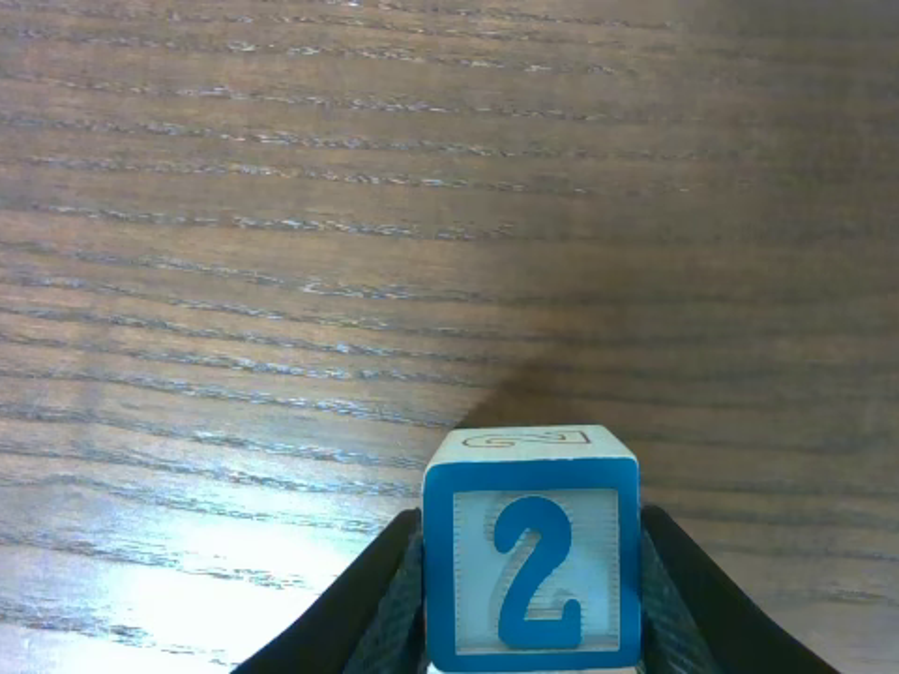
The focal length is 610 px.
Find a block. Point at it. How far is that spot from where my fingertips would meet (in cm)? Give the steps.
Where the fingertips would meet: at (521, 557), depth ~ 9.5 cm
Block: at (530, 487), depth ~ 8.1 cm
Ahead = object depth - fingertip depth = 8.1 - 9.5 = -1.4 cm
Right of the fingertips ~ 0.1 cm
Down from the fingertips ~ -1.4 cm
Distance = sqrt(ahead**2 + right**2 + down**2) = sqrt((-1.4)**2 + 0.1**2 + (-1.4)**2) = 2.0 cm
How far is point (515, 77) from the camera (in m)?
0.114
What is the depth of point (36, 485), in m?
0.111
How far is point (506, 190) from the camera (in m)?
0.114
